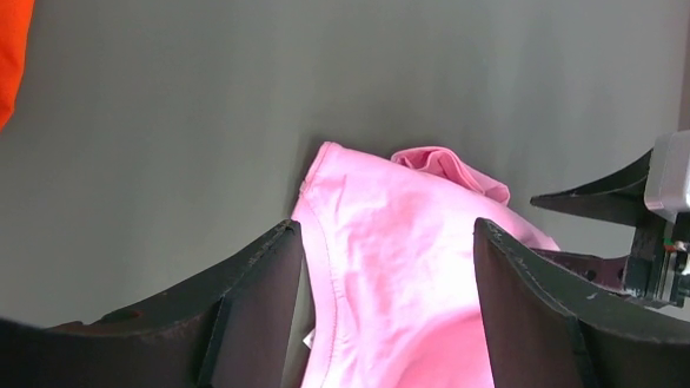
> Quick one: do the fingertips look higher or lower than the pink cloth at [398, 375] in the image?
The fingertips are higher in the image.
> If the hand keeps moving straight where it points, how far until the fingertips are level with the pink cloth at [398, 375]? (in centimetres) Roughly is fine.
Roughly 3 cm ahead of the tips.
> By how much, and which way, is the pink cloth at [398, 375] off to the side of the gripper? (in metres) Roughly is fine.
Estimate: 0.01 m right.
